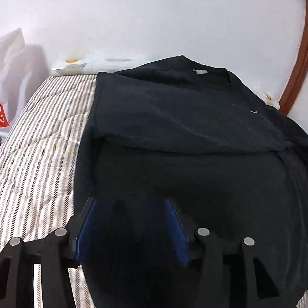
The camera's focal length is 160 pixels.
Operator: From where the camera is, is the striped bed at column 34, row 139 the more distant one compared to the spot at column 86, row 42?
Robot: No.
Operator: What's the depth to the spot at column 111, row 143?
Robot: Roughly 20.6cm from the viewpoint.
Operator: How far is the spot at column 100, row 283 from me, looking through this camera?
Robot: I'd say 9.7cm.
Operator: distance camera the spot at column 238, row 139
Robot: It's 27.2cm away.
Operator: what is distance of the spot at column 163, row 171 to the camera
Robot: Around 20.1cm.
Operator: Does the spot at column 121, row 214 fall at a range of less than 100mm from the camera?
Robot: No.
